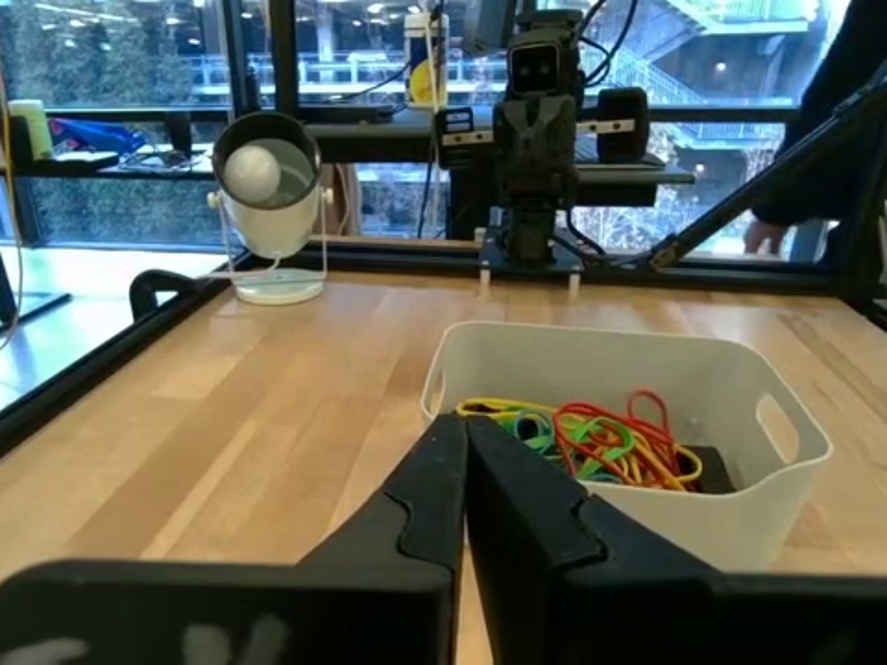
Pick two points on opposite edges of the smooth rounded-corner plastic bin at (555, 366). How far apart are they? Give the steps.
Actual size: about 21.1 cm
Opposite edges: (467, 321), (806, 495)
Size in the image = sqrt((806 - 467)^2 + (495 - 321)^2) = 381 px
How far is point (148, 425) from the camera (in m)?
0.441
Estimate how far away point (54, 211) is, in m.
3.923
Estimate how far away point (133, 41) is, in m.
3.157
